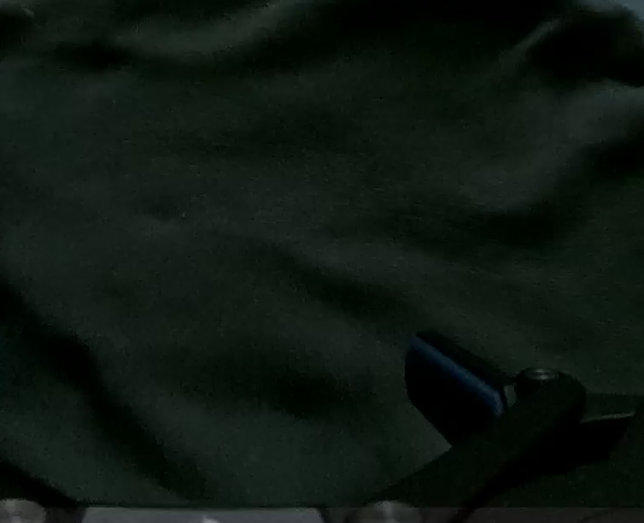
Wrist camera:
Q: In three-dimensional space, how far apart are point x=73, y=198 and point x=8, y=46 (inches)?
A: 2.8 in.
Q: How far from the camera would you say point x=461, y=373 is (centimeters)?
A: 11.7 cm.
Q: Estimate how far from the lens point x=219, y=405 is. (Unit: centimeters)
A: 17.9 cm.
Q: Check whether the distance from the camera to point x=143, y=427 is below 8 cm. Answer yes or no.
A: No.
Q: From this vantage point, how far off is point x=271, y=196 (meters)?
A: 0.190 m.
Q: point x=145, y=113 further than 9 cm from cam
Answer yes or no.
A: Yes.
